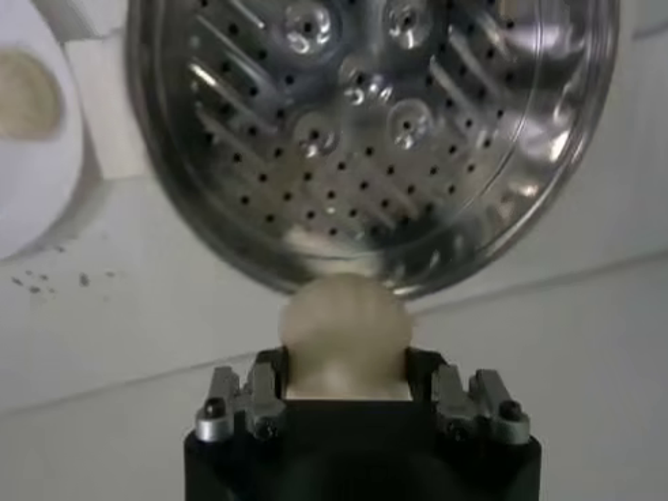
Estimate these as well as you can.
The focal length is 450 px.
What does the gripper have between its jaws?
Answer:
A pale, rounded object
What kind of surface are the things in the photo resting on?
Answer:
They are on a plain, whitish flat surface.
Tell me the distance between the camera and the point at [26, 243]. [centimetres] Format: JSON
Answer:
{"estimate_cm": 45.6}
The steamer @ [369, 124] — depth? [centimetres] Format: JSON
Answer:
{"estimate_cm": 34.8}
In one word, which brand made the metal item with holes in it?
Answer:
Unknown
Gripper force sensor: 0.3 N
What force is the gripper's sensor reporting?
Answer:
The gripper's sensor is reporting a force of 0.3 N.
